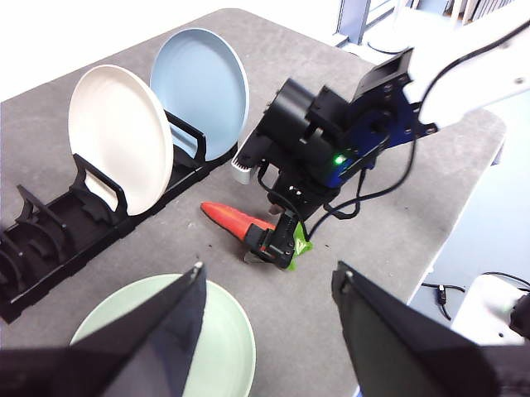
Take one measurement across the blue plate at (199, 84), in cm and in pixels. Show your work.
Real size ~ 17.9 cm
Edges: (168, 41), (240, 131)
Size in pixels = sqrt((240 - 168)**2 + (131 - 41)**2) = 115 px
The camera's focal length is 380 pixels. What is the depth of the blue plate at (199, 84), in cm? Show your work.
Depth = focal length * real size / size in pixels = 380 * 17.9 / 115 = 59.1 cm
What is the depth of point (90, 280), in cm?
48.9
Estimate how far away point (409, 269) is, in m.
0.526
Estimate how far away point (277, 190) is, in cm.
42.9
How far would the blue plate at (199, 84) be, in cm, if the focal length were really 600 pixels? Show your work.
Depth = focal length * real size / size in pixels = 600 * 17.9 / 115 = 93.4 cm
